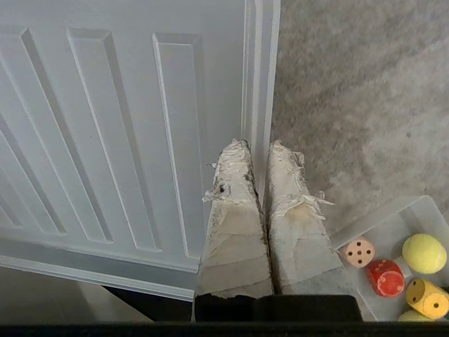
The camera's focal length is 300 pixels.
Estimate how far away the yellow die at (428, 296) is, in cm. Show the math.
Actual span ≈ 5.3 cm
Edges: (420, 312), (435, 285)
Span in pixels = √((435 - 420)² + (312 - 285)²) = 31 px
Distance from the camera = focal length × actual span / span in pixels = 300 × 5.3 / 31 = 51.3 cm
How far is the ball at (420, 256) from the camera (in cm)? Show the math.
Actual span ≈ 6.3 cm
Edges: (410, 267), (437, 240)
Span in pixels = √((437 - 410)² + (267 - 240)²) = 38 px
Distance from the camera = focal length × actual span / span in pixels = 300 × 6.3 / 38 = 49.7 cm
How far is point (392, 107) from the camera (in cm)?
53.3
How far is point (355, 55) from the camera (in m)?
0.53
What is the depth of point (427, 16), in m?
0.52
